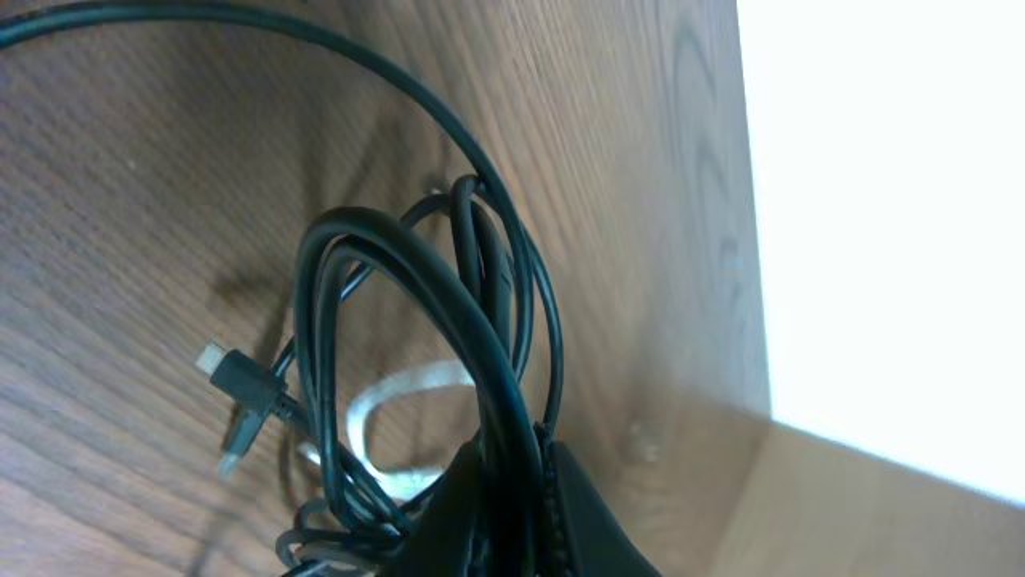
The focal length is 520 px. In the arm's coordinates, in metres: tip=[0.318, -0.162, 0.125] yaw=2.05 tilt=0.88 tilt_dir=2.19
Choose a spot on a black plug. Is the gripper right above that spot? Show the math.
Black plug: at (236, 374)
Where the gripper would land: (210, 299)
Error right in the image ≈ 0.001 m
Error up in the image ≈ -0.028 m
Image right, in the arm's axes = (cos(yaw), sin(yaw)) = (cos(2.05), sin(2.05)) = (-0.461, 0.887)
Image up, in the arm's axes = (-sin(yaw), cos(yaw)) = (-0.887, -0.461)
Move = error right × image right + error up × image up = 0.001 × (-0.461, 0.887) + (-0.028) × (-0.887, -0.461) = (0.024, 0.014) m
Goal = tip + move = (0.318, -0.162) + (0.024, 0.014) = (0.342, -0.148) m
Distance to move = √(0.024² + 0.014²) = 0.028 m
Lined up (within 0.02 m)? 0.028 ≥ 0.02, so no
